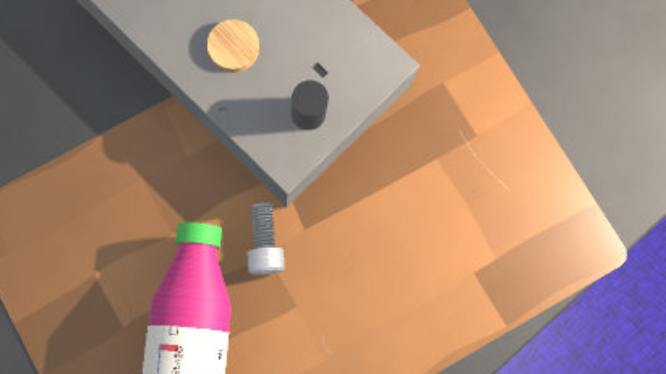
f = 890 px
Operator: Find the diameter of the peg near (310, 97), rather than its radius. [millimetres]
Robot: approximately 23 millimetres
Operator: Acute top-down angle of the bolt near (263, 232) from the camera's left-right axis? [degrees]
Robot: approximately 85°
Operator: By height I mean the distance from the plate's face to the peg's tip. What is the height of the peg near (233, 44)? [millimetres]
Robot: approximately 8 millimetres
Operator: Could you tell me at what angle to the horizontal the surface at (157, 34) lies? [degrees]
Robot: approximately 0°
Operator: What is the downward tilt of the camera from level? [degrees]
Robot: approximately 77°
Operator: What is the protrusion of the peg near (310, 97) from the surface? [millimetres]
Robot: approximately 34 millimetres
